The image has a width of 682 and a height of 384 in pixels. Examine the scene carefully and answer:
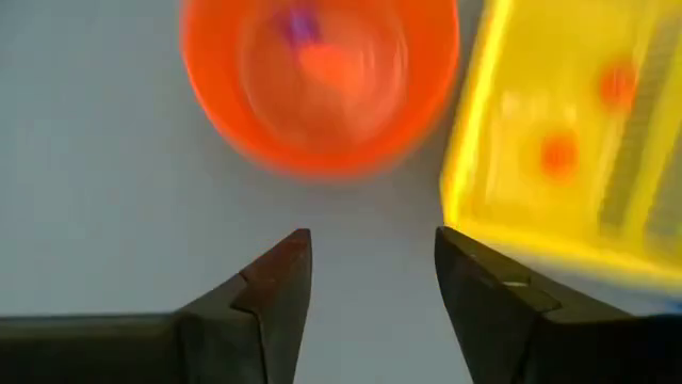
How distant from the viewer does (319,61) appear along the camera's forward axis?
0.188 m

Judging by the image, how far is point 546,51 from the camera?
0.627 feet

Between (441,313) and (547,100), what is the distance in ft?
0.441

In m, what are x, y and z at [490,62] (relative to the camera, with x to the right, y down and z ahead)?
(0.062, -0.053, 0.139)

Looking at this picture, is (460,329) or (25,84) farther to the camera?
(25,84)

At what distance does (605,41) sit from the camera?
19.1 centimetres

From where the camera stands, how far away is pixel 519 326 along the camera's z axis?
2.52 inches

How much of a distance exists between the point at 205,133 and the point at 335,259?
101 millimetres

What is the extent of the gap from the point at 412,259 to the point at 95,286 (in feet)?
0.594

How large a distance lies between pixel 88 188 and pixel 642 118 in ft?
1.025

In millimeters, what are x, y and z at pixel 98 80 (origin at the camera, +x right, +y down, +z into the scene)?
(-132, -61, 188)

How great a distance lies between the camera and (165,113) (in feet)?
0.624

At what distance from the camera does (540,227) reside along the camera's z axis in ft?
0.641

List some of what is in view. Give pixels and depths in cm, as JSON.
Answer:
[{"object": "orange bowl", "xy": [319, 74], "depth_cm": 18.8}, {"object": "purple trinket", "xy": [298, 25], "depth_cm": 18.4}]

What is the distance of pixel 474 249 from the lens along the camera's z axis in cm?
8.7

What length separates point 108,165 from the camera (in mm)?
191
